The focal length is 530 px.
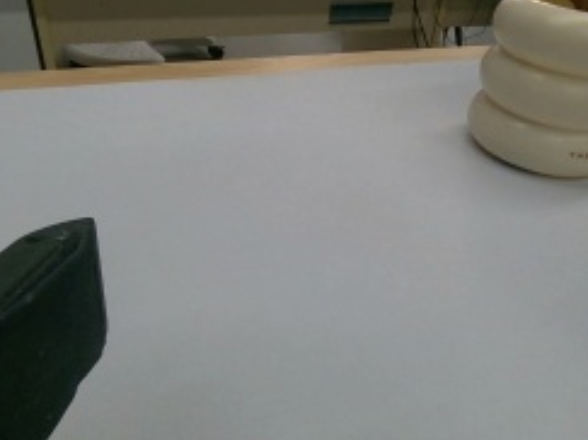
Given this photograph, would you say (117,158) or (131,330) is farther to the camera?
(117,158)

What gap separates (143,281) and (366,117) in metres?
0.222

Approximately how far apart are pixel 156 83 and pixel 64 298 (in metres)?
0.365

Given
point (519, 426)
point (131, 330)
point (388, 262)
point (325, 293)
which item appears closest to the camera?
point (519, 426)

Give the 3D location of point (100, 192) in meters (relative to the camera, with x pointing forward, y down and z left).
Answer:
(0.286, -0.015, 0.106)

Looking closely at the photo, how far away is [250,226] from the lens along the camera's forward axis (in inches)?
10.65

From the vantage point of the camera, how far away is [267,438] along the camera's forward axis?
0.581 feet

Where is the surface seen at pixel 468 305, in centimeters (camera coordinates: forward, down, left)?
(23.5, 3.8, -7.7)

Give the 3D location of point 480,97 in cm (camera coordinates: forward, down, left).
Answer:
(35.2, -8.3, -12.6)

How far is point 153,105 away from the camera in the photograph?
380mm

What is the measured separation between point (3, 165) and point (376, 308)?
22.6 cm

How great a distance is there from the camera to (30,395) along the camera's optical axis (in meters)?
0.069

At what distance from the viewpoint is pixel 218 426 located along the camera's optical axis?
18.0 centimetres

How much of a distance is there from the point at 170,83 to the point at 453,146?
223mm

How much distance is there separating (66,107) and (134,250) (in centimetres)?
17.3

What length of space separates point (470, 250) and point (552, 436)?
0.102 meters

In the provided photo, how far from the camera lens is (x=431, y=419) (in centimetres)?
18.7

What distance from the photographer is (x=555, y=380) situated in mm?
204

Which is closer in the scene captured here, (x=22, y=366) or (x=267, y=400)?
(x=22, y=366)

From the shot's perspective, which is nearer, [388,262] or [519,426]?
[519,426]

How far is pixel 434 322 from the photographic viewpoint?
225 mm

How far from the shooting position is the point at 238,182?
30.4cm

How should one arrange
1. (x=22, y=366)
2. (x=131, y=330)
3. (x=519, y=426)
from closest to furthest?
(x=22, y=366), (x=519, y=426), (x=131, y=330)
